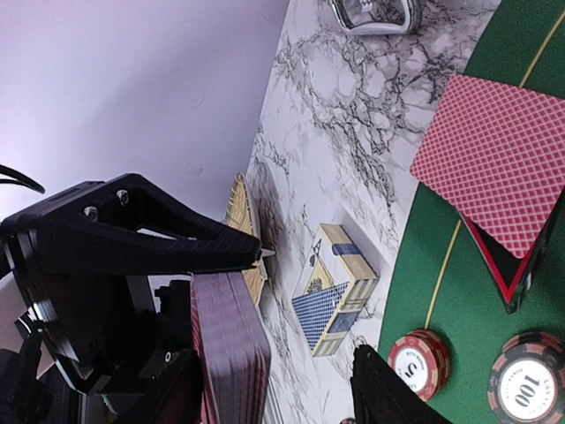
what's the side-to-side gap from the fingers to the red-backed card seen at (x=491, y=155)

Approximately 9.3 centimetres to the right.

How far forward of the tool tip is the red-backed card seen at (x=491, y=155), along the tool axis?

Around 4.5 centimetres to go.

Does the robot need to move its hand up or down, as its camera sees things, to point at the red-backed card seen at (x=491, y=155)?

Shift up.

